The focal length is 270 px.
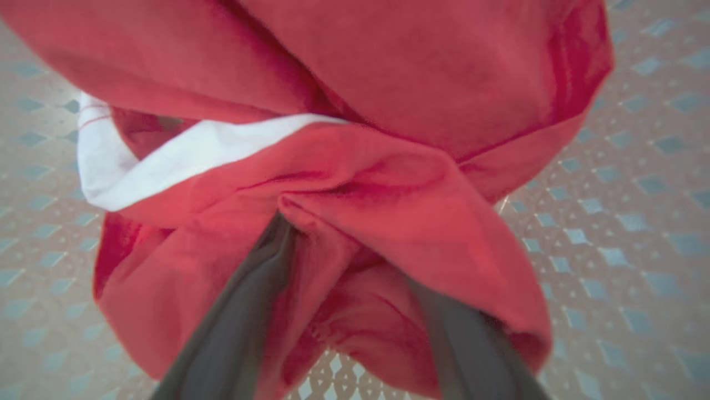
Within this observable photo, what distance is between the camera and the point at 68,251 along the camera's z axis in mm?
116

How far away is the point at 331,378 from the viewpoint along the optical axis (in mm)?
128

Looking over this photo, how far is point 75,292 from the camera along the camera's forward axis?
0.115 metres

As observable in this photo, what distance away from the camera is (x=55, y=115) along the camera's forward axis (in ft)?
0.345
